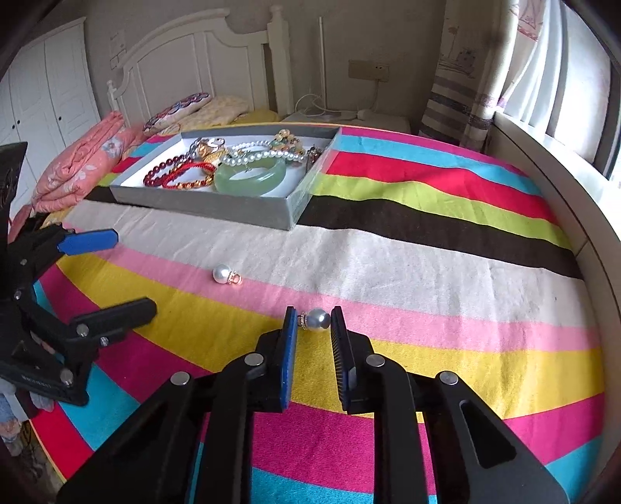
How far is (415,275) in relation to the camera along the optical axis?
0.154 meters

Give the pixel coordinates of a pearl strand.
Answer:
(268, 154)

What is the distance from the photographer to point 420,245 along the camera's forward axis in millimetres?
171

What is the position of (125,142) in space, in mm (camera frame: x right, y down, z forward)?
(-988, -604, 864)

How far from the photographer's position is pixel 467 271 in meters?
0.152

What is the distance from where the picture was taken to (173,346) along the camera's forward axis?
127mm

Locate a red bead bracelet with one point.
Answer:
[161, 175]

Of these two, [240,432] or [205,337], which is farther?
[205,337]

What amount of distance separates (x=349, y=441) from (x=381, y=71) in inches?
44.13

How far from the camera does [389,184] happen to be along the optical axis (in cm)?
22.8

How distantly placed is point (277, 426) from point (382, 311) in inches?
3.51

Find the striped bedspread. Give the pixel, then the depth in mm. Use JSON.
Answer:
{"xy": [446, 271], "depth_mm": 154}

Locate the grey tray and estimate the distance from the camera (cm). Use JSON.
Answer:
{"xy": [202, 202], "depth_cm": 19.3}

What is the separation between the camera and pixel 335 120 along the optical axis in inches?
31.71

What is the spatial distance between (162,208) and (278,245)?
15.4 centimetres

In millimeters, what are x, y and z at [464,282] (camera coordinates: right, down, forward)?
(110, 19, 146)

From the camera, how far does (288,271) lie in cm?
16.2

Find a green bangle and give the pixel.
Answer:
(250, 178)

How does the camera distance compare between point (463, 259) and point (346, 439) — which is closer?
point (346, 439)

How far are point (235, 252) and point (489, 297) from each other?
7.62 inches

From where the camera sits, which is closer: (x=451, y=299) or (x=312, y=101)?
(x=451, y=299)

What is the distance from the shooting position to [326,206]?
0.208 meters
